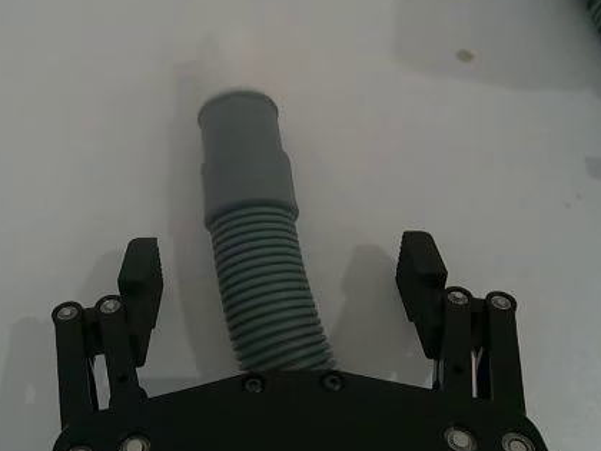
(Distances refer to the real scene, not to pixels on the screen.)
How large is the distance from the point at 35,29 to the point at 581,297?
0.177m

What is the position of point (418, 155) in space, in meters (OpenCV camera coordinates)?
(0.032, -0.019, 0.154)

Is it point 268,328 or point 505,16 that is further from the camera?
point 505,16

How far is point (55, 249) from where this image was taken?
5.70 inches

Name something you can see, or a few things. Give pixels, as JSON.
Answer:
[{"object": "short hose", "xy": [243, 163]}]

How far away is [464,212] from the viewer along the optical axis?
0.148 meters

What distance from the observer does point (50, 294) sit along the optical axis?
14.0 centimetres

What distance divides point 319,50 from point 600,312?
102mm

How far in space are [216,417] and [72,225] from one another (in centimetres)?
8.1

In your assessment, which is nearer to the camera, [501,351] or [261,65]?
[501,351]

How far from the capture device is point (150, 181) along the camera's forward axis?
15.3cm

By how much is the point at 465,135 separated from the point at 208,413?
0.107 m

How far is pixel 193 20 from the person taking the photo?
0.173 m

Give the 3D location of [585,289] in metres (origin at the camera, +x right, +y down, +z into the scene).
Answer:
(0.070, 0.016, 0.144)

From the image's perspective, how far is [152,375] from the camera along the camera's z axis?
0.136 m

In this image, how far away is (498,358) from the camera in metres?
0.116

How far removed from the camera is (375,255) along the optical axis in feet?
0.465
